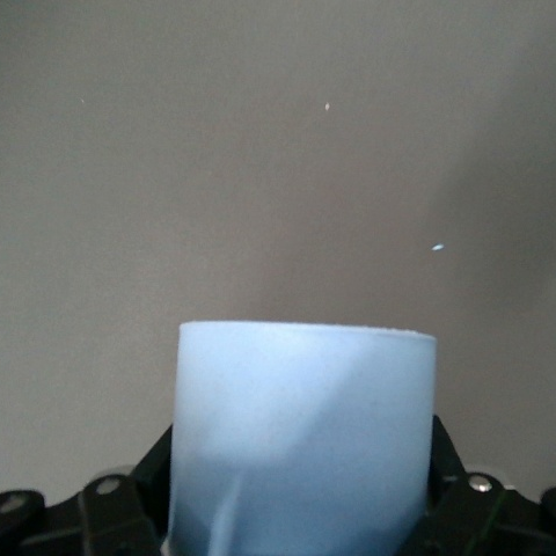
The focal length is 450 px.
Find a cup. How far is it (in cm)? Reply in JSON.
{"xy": [300, 446], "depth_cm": 10.4}
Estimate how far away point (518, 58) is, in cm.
36.0
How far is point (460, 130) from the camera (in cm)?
37.2
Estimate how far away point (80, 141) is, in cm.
38.4
